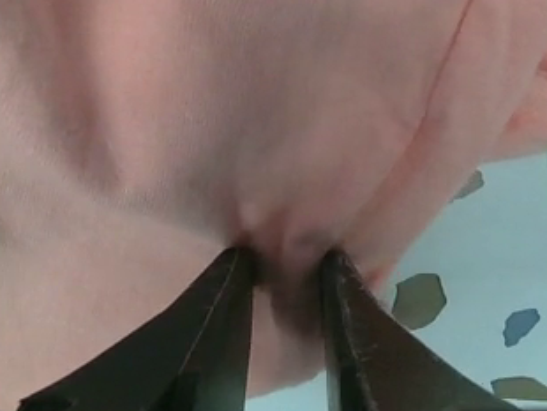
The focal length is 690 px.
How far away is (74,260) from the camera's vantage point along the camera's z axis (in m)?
0.150

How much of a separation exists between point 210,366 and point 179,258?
0.058 metres

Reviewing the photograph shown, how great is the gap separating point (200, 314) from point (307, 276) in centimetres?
2.5

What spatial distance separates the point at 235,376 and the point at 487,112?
63 millimetres

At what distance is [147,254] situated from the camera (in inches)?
5.82

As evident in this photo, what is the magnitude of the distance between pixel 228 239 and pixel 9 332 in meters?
0.061

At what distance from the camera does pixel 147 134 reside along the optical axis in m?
0.122

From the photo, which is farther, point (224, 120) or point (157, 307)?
point (157, 307)

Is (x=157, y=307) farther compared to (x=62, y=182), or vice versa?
(x=157, y=307)

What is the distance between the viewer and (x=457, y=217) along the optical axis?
14.4 centimetres

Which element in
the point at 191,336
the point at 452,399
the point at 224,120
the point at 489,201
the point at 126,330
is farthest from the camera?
the point at 126,330

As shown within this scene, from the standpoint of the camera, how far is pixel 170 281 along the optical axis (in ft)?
0.498

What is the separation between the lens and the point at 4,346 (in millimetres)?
168

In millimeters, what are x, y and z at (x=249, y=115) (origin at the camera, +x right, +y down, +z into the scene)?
(-4, -16, 120)

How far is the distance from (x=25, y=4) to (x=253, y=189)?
51mm

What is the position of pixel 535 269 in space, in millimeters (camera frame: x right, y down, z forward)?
(57, 14, 148)

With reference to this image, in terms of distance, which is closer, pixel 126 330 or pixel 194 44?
pixel 194 44

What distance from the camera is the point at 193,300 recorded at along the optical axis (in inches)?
4.41

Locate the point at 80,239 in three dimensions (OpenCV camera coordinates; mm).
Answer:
(-39, 7, 145)

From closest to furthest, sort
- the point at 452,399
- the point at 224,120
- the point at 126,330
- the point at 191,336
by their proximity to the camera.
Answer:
the point at 452,399 < the point at 191,336 < the point at 224,120 < the point at 126,330

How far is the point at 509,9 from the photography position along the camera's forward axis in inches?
3.98

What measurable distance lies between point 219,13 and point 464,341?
0.097 m

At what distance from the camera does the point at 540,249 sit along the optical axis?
146 mm
